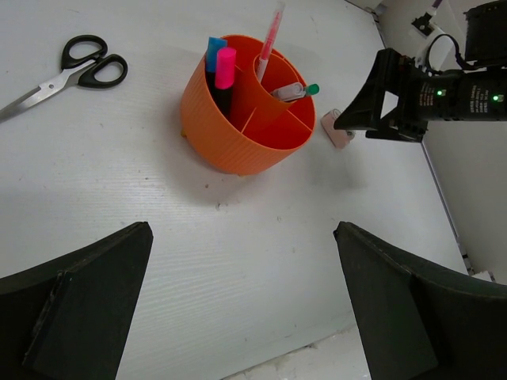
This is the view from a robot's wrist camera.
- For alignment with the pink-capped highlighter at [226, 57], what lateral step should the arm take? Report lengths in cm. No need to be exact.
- 2 centimetres left.
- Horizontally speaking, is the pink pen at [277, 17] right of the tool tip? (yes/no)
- Yes.
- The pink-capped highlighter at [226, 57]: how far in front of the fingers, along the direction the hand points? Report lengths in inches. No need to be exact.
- Roughly 8 inches.
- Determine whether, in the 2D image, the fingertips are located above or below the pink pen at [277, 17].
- Below.
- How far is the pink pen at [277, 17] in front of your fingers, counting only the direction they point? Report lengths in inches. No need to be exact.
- Roughly 9 inches.
